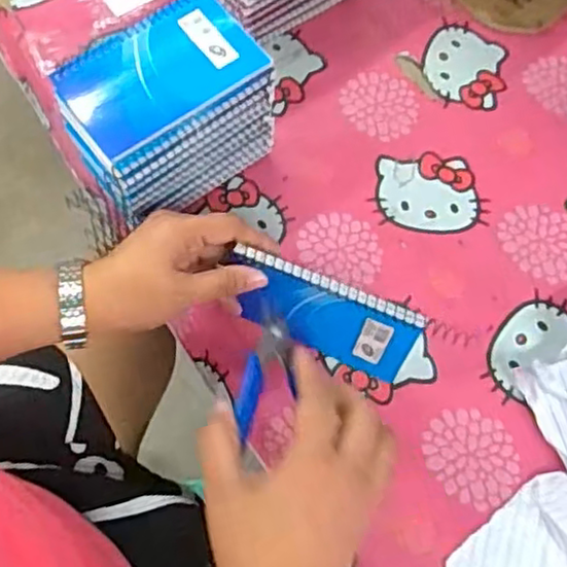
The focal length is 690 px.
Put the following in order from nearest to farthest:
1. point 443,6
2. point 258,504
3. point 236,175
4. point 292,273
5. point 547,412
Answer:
1. point 258,504
2. point 292,273
3. point 547,412
4. point 236,175
5. point 443,6

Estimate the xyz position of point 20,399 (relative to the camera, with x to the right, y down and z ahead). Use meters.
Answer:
(-0.210, 0.091, 0.548)

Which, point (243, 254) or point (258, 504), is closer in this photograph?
point (258, 504)

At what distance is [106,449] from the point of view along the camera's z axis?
56.9 cm

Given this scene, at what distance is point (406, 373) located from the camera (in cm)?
52.4

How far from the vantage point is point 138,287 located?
440 mm

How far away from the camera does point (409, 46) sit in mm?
606

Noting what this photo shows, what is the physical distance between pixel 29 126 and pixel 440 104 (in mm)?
942

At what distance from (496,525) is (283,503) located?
7.57 inches

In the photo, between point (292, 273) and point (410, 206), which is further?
point (410, 206)

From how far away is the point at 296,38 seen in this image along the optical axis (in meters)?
0.610

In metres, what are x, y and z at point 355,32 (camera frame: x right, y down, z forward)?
(0.064, -0.225, 0.610)

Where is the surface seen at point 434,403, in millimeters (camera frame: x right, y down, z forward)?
(107, 84, 515)

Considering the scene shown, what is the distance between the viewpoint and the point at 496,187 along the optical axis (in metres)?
0.573

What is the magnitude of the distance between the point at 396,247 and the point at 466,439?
0.491 ft

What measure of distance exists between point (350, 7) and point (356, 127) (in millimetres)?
123

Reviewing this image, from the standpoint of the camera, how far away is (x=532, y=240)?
1.840ft

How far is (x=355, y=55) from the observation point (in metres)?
0.602

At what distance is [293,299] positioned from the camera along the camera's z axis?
475mm

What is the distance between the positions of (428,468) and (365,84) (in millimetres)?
315

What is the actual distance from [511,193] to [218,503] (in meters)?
0.349

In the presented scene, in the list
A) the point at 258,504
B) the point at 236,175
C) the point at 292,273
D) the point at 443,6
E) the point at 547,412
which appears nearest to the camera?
the point at 258,504

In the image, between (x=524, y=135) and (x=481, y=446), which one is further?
(x=524, y=135)
